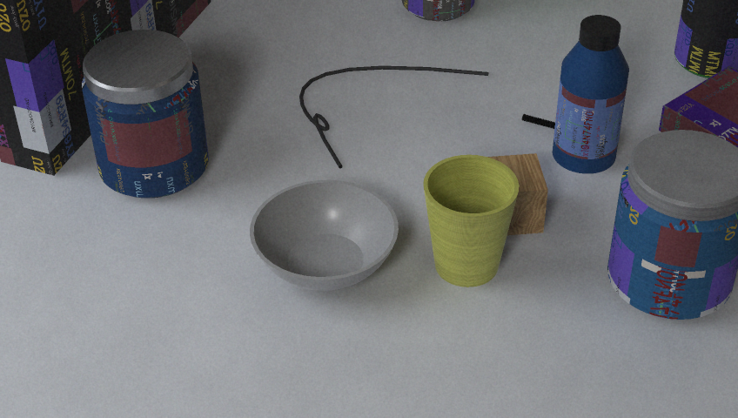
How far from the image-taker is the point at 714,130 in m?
0.996

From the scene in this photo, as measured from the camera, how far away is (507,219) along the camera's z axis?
86.7cm

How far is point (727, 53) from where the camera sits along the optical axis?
42.18 inches

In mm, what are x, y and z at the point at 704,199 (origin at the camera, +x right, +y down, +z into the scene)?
(217, -6, 809)

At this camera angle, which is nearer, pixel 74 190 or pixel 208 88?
pixel 74 190

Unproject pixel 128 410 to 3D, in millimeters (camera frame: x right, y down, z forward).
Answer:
(-158, 132, 822)

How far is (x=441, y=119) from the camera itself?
3.460 ft

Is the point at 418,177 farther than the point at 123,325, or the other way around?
the point at 418,177

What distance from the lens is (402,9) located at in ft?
3.888

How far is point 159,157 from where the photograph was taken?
0.951 m

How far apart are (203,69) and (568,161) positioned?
340 mm

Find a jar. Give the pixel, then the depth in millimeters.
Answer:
(145,113), 922 millimeters

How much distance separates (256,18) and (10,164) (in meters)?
0.284

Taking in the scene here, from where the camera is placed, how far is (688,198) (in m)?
0.811

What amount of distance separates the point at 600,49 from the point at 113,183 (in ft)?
1.270

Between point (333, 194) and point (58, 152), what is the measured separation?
233 mm

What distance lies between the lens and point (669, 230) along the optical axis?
0.820m

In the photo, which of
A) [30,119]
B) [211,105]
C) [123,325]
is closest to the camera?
[123,325]
